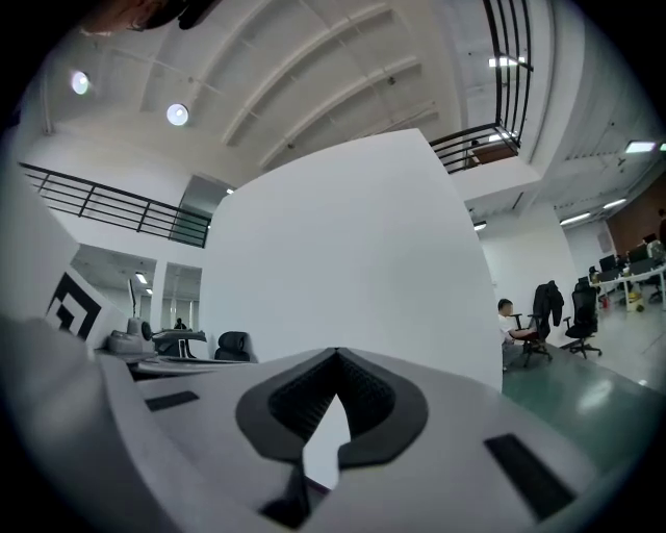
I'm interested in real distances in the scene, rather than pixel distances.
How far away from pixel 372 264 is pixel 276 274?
0.640m

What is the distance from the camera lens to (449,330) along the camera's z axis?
1.344 feet

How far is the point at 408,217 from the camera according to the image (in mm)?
549

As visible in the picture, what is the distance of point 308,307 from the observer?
2.490ft

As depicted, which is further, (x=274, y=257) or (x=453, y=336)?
(x=274, y=257)

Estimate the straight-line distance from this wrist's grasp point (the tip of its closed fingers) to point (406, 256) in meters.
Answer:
0.505

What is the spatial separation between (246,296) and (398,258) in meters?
1.174

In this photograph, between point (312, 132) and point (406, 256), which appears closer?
point (406, 256)

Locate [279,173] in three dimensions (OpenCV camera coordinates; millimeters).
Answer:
(-527, -879, 1254)

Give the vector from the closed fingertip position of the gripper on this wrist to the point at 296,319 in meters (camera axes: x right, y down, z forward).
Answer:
(-0.211, 0.211, 0.691)

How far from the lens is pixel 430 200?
50.9 centimetres

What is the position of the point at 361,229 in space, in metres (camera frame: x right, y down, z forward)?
(0.107, -0.173, 0.662)

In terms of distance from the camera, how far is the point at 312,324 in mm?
725

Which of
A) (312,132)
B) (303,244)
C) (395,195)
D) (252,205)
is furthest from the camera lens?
(312,132)

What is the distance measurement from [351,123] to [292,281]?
5.280 metres

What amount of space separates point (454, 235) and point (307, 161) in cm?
109.2

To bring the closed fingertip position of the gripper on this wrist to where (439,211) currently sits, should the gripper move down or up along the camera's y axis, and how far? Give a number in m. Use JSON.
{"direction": "up", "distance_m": 0.259}

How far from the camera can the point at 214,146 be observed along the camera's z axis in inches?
127.66

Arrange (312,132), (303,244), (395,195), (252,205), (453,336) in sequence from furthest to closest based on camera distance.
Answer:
1. (312,132)
2. (252,205)
3. (303,244)
4. (395,195)
5. (453,336)

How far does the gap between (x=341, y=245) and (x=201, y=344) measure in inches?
79.84

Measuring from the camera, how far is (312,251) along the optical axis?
809mm

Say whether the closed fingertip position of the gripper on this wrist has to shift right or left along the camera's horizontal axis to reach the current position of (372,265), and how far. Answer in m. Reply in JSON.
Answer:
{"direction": "right", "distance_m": 0.144}

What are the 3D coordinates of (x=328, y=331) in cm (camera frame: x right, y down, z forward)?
(-3.9, 27.6, 66.7)

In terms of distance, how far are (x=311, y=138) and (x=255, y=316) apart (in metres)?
5.355

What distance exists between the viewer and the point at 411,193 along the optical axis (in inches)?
21.92

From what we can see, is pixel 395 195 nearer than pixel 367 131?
Yes

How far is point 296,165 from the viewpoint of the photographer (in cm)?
111.8
